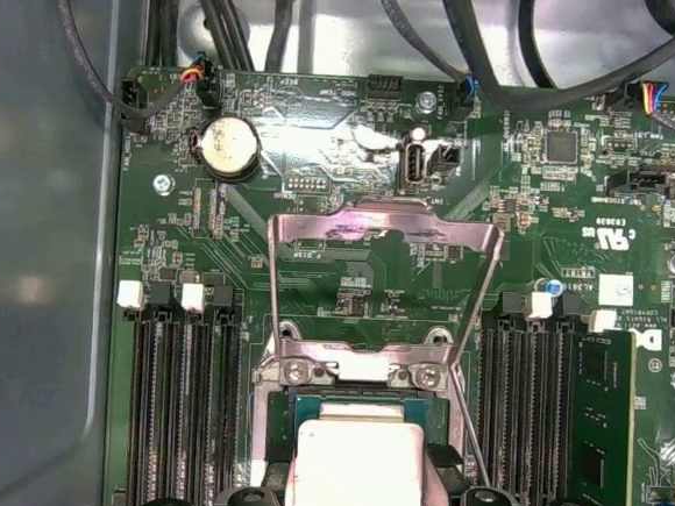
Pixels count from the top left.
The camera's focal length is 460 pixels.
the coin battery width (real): 0.02 m
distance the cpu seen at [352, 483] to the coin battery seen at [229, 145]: 0.12 m
